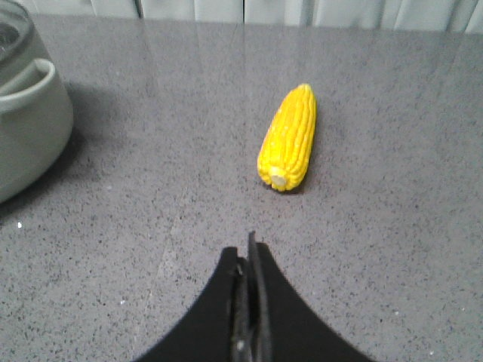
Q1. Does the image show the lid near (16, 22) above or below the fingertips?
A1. The lid near (16, 22) appears above the fingertips in the image.

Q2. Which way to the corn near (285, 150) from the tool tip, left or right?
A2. To line up with the corn near (285, 150), the gripper must shift right.

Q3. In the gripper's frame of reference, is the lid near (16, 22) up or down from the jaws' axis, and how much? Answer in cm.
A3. The up/down offset of the lid near (16, 22) from the tool axis, in the gripper's frame, is 8.0 centimetres up.

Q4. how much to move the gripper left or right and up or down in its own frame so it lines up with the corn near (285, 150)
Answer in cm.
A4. The in-plane displacement from the gripper axis to the corn near (285, 150) amounts to 4.2 centimetres right and 3.9 centimetres down.

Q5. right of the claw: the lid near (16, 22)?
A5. Nope

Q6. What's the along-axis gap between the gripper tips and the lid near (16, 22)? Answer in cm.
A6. The approach-axis offset between the TCP and the lid near (16, 22) is 30.1 centimetres.

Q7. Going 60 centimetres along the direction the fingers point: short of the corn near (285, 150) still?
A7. Nope

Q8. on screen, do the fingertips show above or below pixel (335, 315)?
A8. The fingertips appear above pixel (335, 315) in the camera image.

